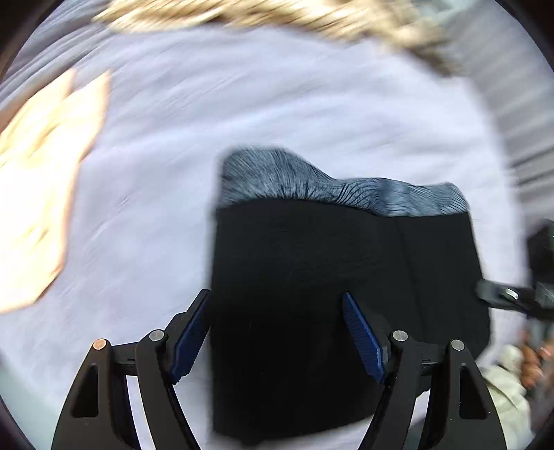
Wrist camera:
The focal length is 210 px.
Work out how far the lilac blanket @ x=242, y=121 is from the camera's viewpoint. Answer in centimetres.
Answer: Roughly 18.9cm
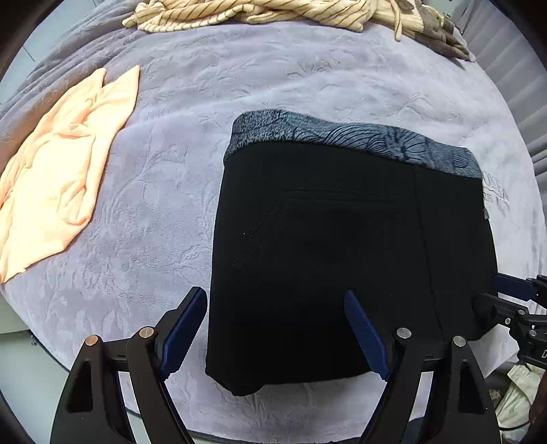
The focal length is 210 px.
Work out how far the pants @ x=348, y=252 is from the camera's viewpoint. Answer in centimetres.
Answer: Roughly 12.3cm
